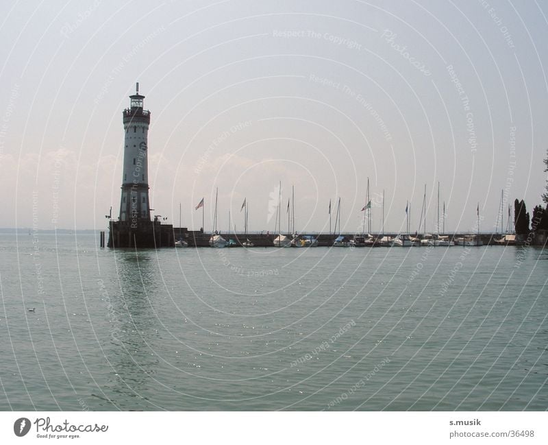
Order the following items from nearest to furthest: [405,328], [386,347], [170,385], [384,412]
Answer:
[384,412]
[170,385]
[386,347]
[405,328]

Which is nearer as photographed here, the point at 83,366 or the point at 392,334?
the point at 83,366

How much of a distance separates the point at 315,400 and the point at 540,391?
7.32 metres

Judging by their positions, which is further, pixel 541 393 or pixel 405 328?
pixel 405 328

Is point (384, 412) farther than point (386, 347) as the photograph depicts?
No

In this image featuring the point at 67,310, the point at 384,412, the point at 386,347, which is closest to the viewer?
the point at 384,412

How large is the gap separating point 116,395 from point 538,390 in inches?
527

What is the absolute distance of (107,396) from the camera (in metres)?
18.3

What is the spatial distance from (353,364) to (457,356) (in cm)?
453

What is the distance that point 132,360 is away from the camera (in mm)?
22719

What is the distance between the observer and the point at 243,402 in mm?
17797

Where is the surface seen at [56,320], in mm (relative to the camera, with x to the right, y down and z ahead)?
(-11613, 5231, 31547)

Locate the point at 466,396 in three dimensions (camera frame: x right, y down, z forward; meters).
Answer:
(6.02, 5.43, 18.44)

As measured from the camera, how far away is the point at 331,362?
22.5 m

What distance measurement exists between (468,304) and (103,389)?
26.6 meters

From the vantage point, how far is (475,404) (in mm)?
17750

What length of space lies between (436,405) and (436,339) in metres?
9.32

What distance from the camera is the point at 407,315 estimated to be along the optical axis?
33375mm

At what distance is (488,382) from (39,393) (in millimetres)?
14671

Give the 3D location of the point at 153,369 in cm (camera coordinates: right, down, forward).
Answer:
(-437, 532, 2134)

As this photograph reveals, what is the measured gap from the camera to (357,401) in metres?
18.0

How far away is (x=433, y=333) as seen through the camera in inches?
1102

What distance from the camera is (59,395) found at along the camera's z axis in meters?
18.4
